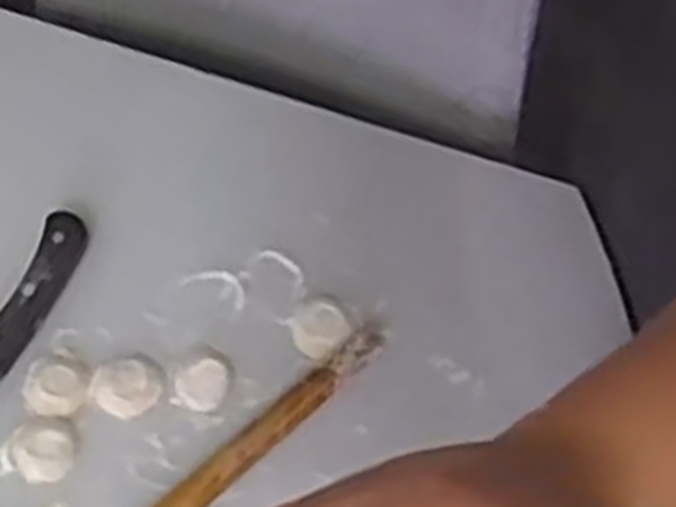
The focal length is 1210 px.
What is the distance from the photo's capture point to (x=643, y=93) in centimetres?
213.7

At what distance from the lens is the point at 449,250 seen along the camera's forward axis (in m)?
0.815

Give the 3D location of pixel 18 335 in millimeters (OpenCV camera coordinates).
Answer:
(-209, 53, 801)

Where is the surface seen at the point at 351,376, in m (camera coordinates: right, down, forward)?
(0.009, 0.077, 0.770)

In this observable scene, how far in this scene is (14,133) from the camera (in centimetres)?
88.0

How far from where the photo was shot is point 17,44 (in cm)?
90.0

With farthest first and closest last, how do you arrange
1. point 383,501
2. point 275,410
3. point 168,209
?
point 168,209 → point 275,410 → point 383,501

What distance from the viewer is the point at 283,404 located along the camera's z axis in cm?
76.3

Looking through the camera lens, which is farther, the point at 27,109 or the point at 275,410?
the point at 27,109

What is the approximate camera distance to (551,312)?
2.650 ft

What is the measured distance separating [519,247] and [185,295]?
0.228m

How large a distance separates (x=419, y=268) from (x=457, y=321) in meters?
0.043

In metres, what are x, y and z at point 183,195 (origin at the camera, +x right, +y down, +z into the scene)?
(-0.107, -0.040, 0.844)

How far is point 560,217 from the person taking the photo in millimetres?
834

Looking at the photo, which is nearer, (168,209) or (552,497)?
(552,497)

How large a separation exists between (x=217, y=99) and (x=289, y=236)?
5.00 inches

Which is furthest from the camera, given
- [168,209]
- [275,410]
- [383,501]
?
[168,209]

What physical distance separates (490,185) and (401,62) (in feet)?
0.431

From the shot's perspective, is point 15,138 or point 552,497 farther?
point 15,138

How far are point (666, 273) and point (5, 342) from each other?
5.044ft

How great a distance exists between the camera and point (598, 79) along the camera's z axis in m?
2.118

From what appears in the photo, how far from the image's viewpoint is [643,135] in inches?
84.62
